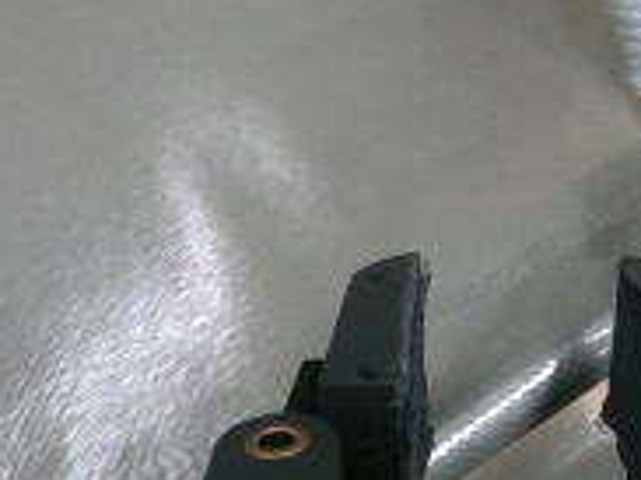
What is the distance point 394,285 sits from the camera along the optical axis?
94mm

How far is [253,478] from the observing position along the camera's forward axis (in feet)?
0.212

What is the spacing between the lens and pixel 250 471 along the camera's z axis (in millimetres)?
66

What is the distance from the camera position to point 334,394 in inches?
2.90

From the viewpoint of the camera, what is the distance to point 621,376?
0.093m
